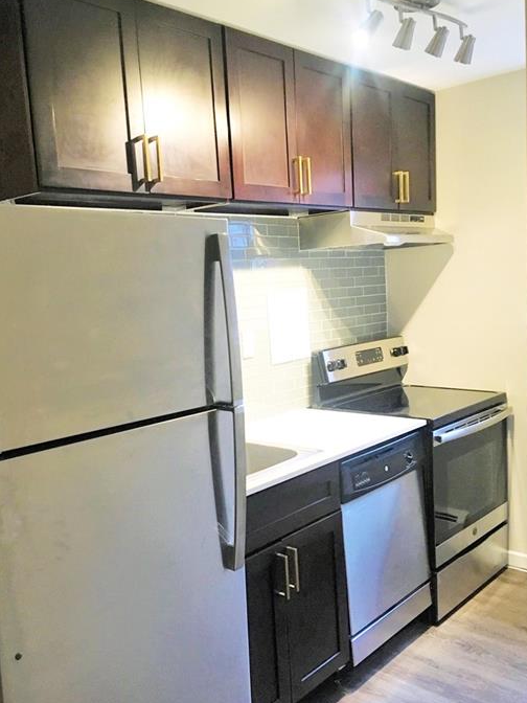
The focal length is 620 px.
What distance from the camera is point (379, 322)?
11.4ft

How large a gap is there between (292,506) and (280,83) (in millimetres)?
1551

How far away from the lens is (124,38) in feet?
5.94

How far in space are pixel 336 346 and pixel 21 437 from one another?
6.99ft

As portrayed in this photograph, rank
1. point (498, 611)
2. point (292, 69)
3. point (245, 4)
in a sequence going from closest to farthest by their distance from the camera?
point (245, 4)
point (292, 69)
point (498, 611)

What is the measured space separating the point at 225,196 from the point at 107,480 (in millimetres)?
1133

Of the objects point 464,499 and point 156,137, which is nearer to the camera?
point 156,137

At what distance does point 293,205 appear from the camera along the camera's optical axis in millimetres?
2408

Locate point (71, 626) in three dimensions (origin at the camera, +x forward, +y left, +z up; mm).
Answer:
(1343, 422, -604)

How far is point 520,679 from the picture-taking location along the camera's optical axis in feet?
7.77

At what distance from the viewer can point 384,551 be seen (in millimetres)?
2449

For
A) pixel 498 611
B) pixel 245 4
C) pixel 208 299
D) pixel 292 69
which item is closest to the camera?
pixel 208 299

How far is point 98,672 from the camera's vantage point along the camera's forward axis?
140 cm

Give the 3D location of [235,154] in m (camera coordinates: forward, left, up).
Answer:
(2.15, 0.10, 0.69)

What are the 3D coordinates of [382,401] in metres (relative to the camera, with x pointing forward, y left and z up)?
(3.07, -0.59, -0.25)

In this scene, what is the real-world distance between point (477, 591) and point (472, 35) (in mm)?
2480

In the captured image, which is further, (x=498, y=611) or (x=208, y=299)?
(x=498, y=611)

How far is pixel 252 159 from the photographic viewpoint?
7.29 feet

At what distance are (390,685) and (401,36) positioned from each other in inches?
92.9

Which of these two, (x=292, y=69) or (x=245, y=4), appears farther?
(x=292, y=69)

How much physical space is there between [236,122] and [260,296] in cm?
82

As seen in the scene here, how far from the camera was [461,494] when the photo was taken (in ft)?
9.40

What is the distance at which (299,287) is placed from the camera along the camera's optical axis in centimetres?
296
